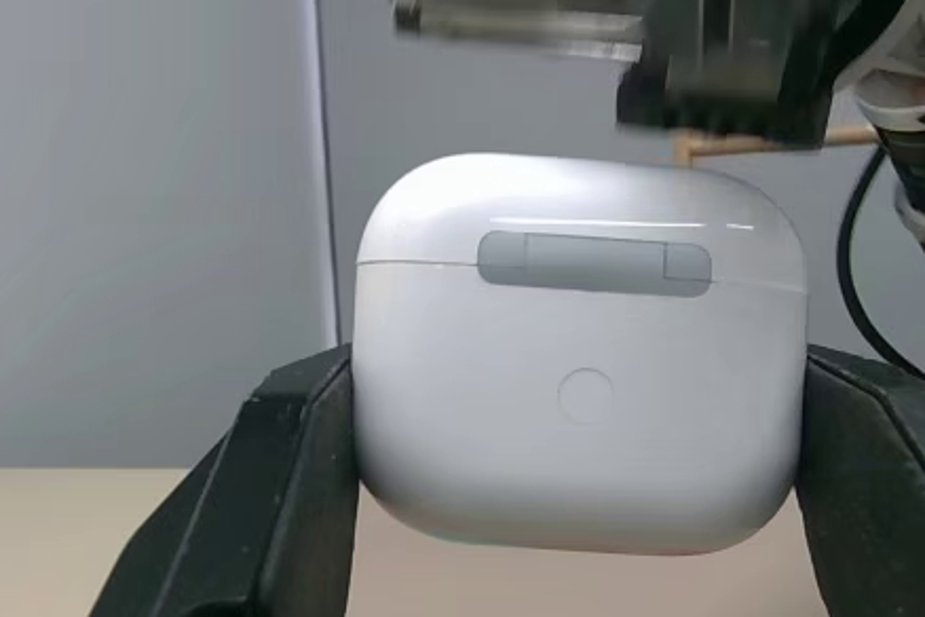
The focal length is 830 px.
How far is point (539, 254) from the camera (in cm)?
9.1
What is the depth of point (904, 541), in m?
0.07
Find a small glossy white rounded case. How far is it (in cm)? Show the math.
Position in the image: (579, 372)
Edges: (353, 340), (804, 368)
Span in pixels = √((804 − 353)² + (368 − 340)²) = 452 px
Physical span ≈ 5.0 cm
Distance from the camera = focal length × physical span / span in pixels = 830 × 5.0 / 452 = 9.2 cm
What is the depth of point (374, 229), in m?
0.09
